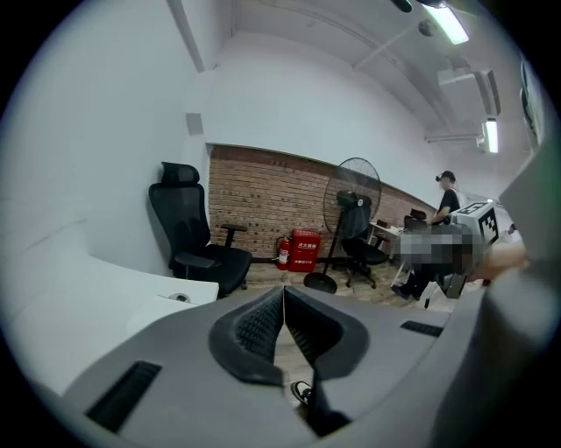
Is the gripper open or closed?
It looks nearly closed.
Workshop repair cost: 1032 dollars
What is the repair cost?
The repair cost is 1032 dollars.
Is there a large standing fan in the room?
Yes, a large standing fan is in front of the wall.
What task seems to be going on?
No clear task; nothing seems to be held.
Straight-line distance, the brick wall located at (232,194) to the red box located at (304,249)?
roughly 1.06 meters
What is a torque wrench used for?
A torque wrench is used to tighten bolts to a set amount of torque.
